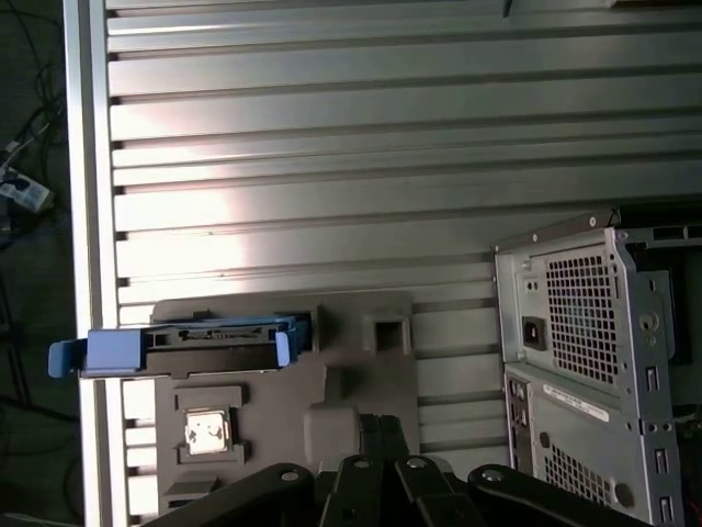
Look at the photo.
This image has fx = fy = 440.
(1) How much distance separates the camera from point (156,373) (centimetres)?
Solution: 21.4 cm from the camera.
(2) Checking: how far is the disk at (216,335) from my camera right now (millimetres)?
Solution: The camera is 217 mm from the disk at (216,335).
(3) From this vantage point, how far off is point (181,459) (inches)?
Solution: Estimated at 13.6 in.
